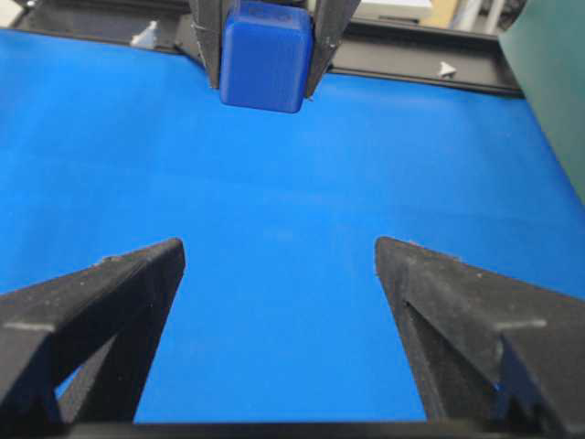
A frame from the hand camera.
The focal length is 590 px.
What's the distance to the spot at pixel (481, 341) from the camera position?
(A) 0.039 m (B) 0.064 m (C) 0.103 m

C

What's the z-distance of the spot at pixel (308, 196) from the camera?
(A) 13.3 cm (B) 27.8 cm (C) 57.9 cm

C

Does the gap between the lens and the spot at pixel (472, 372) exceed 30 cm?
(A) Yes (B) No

B

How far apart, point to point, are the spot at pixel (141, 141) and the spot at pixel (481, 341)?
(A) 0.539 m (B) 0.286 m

A

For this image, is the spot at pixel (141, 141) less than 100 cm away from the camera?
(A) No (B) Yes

B

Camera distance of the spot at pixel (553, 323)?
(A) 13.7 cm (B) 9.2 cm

B

